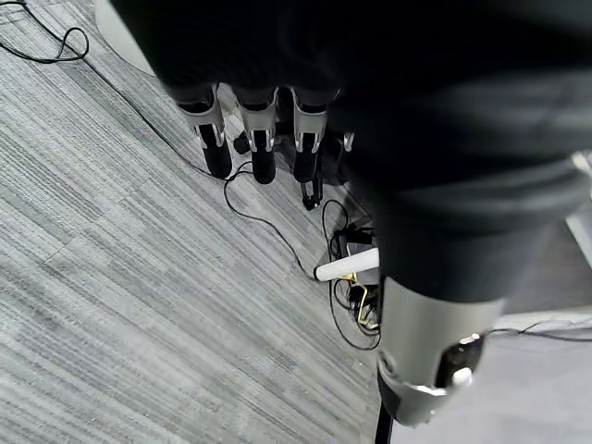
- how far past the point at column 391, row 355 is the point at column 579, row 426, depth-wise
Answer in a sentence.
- Depth difference is 51.8 centimeters.
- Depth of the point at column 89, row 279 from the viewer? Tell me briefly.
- 54.5 centimeters.
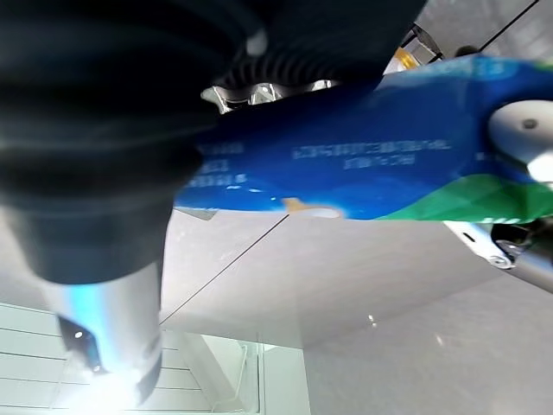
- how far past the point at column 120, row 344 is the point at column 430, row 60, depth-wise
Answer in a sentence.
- Depth difference is 36.1 centimeters.
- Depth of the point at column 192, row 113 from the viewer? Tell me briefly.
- 6.2 centimeters.
